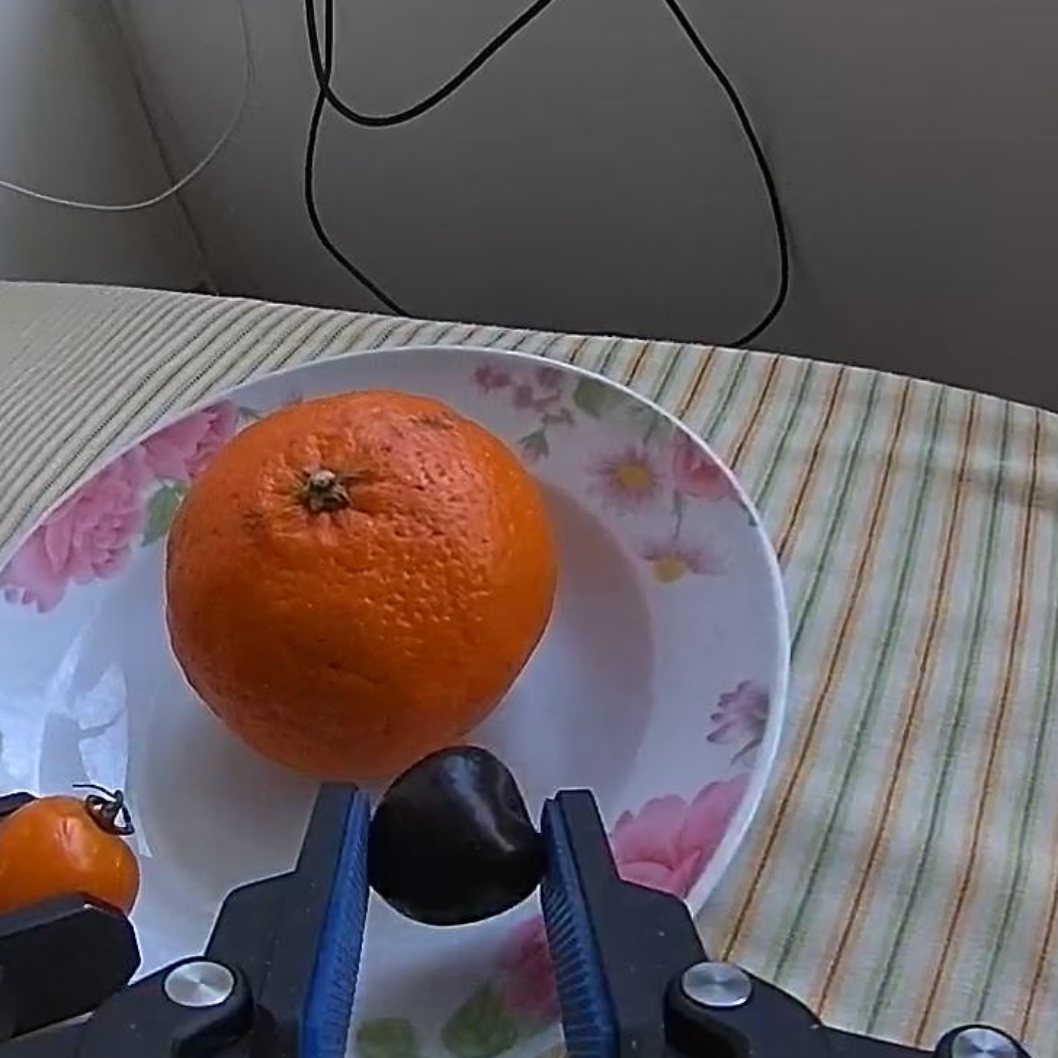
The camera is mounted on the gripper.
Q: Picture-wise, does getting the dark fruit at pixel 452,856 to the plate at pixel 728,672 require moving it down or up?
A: up
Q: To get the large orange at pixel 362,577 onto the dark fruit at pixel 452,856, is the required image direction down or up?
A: down
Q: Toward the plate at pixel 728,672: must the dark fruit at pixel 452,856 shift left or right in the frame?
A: right
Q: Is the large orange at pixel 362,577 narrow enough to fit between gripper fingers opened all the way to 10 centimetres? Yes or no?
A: yes
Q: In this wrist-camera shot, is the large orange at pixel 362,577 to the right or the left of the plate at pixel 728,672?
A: left
